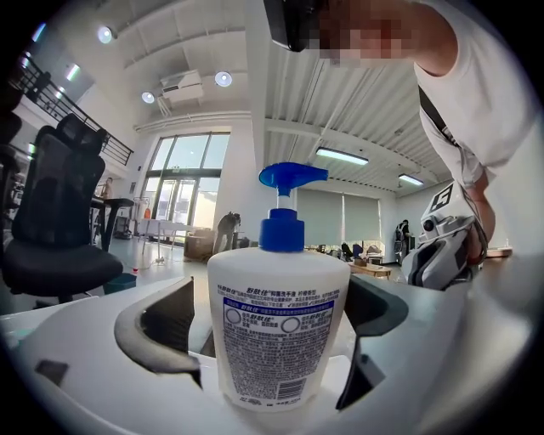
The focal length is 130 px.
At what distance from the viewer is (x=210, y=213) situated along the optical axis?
13.223 feet

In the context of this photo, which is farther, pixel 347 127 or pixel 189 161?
pixel 189 161

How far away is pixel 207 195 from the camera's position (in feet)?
13.587

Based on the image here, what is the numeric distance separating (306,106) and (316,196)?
301.6cm

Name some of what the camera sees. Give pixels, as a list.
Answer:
- bottle [278, 332]

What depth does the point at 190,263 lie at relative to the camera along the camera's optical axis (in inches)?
89.71

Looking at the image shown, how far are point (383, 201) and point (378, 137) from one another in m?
3.664

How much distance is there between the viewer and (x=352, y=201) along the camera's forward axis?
440.0 centimetres

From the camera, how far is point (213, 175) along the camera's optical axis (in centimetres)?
426.3

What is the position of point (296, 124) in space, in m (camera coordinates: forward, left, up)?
(2.040, -0.448, 1.671)

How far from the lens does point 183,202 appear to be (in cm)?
404.4

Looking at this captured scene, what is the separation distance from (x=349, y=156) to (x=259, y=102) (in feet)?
6.676

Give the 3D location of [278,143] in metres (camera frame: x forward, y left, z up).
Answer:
(2.773, -0.156, 1.702)

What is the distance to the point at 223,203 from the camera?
3.852 metres

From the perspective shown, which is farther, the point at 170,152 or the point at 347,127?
the point at 170,152

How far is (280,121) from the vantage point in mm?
2028

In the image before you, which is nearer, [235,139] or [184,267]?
[184,267]

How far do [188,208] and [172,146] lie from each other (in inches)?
123.17
